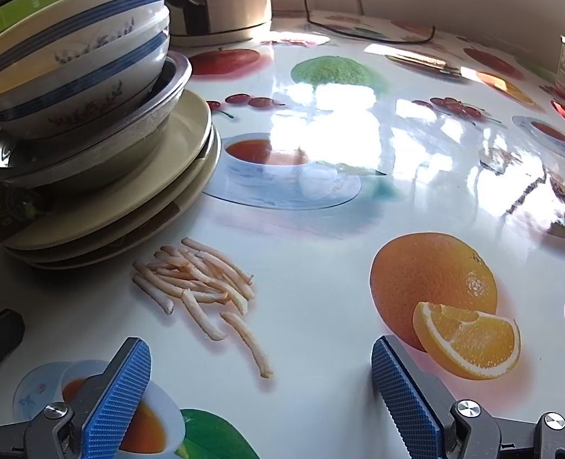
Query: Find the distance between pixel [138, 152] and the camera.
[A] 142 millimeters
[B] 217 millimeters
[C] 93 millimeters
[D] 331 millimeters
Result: [A] 142 millimeters
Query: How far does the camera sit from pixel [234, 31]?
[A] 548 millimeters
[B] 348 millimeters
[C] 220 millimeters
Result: [B] 348 millimeters
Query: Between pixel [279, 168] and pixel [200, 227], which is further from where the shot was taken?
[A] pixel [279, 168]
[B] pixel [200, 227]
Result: [A] pixel [279, 168]
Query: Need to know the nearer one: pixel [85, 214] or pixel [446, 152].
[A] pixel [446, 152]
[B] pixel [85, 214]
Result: [B] pixel [85, 214]
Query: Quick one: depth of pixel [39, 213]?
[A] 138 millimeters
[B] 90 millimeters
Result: [A] 138 millimeters
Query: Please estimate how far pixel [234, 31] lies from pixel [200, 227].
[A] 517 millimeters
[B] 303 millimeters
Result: [B] 303 millimeters
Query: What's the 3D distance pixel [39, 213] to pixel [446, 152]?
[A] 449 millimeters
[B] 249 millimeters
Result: [B] 249 millimeters
